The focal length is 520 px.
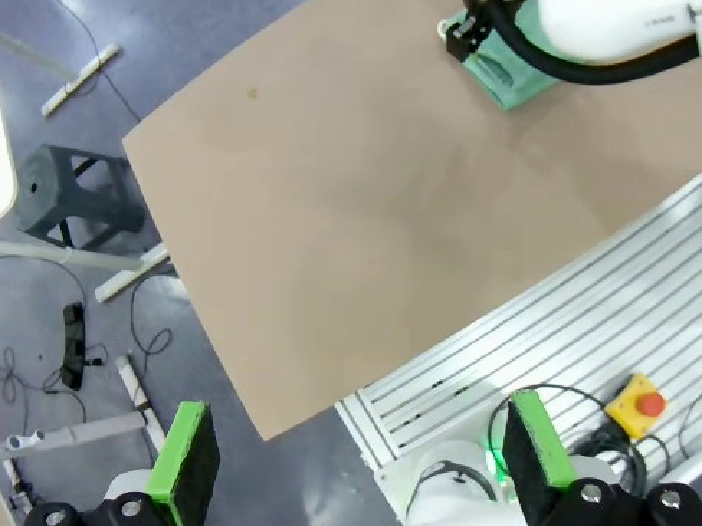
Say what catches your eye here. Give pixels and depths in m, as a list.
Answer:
- red button (643, 401): 0.684 m

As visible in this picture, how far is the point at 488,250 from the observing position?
2.314ft

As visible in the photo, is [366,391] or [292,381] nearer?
[292,381]

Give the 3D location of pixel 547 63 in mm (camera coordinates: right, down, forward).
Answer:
(186, -190, 450)

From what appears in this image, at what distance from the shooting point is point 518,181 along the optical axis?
0.705m

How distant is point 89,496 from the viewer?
187.3 cm

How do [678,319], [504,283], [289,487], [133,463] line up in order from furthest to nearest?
[133,463]
[289,487]
[678,319]
[504,283]

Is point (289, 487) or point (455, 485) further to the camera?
point (289, 487)

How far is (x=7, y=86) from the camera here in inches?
89.06

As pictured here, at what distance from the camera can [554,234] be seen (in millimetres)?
684

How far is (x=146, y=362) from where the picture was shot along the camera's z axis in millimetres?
1856

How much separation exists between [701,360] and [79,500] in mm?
2278

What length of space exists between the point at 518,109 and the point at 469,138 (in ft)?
0.282

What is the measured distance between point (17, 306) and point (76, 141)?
0.800m

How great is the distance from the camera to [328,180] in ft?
2.551

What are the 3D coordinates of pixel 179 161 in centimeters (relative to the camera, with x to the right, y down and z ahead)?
(-29.5, -17.4, 85.3)

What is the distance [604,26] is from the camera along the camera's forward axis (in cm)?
35.0

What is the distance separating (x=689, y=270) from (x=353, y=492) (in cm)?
129.4
